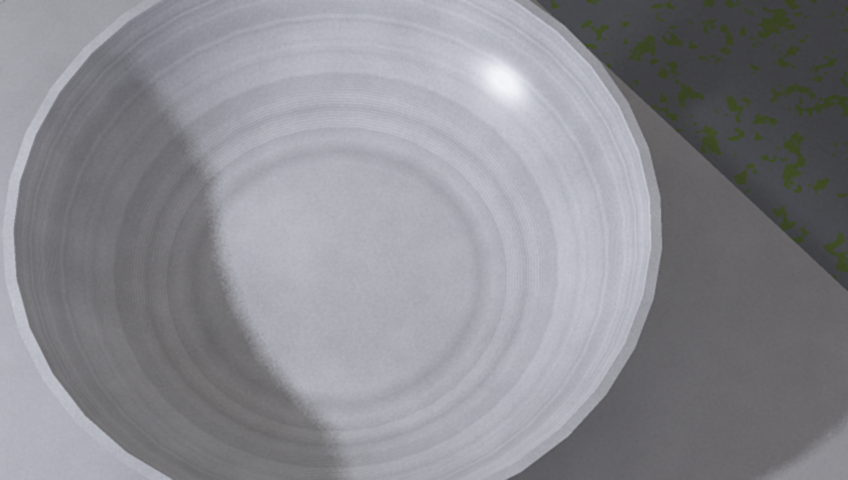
Input: Need depth of the surface at [601, 107] from the camera. Report lengths in cm. Just the number.
Output: 58.5
Input: How far does the bowl at [332, 238] lie from the point of view of this shot, in cm? Just the number.
Output: 60.0
Input: camera to the surface at [591, 96] distance pls
Report lengths in cm. Just the number.
Output: 58.7
Input: Camera-to-surface at [566, 319] range, in cm? Just the number.
Output: 57.5
Input: Compute the depth of the surface at [572, 256] in camera coordinates. Report lengths in cm. Just the number.
Output: 58.5
